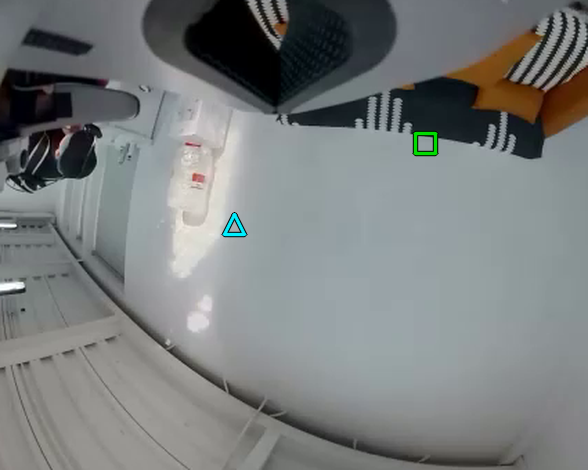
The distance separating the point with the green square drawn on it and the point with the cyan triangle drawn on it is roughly 120 cm.
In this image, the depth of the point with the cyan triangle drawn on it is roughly 133 cm.
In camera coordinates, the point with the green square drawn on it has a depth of 88 cm.
